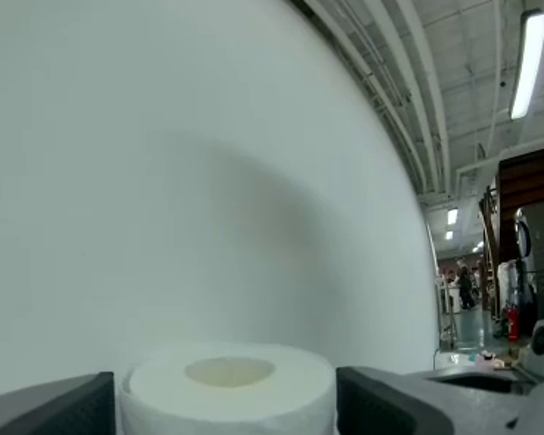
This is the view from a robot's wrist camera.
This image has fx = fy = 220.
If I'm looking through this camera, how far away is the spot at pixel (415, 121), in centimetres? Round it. Roughly 184cm from the viewpoint.
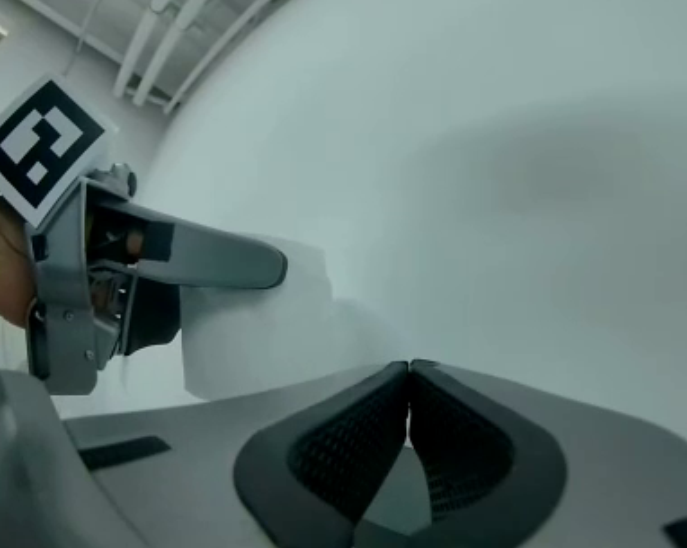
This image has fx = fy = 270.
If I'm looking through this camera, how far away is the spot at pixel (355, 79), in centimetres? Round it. Roughly 34cm from the viewpoint.
